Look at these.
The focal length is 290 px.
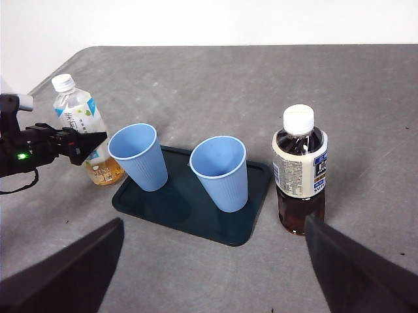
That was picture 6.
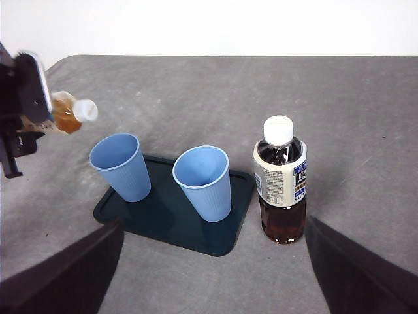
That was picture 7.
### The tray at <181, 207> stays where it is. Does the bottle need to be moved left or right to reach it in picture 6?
left

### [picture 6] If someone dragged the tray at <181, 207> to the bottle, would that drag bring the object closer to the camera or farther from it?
closer

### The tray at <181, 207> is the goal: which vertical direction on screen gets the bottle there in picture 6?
down

